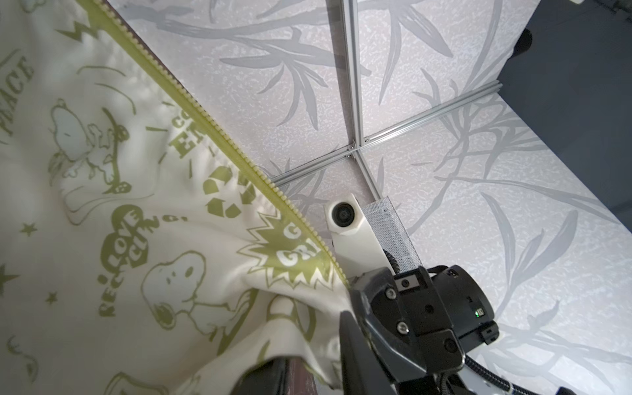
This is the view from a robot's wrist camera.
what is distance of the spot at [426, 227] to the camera 73.8 cm
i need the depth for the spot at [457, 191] 75.8 cm
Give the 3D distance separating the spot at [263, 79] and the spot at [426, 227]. 65.0 cm
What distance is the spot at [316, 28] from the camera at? 50.2 cm
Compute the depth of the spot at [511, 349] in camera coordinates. 58.1 cm
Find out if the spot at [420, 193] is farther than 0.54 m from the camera yep
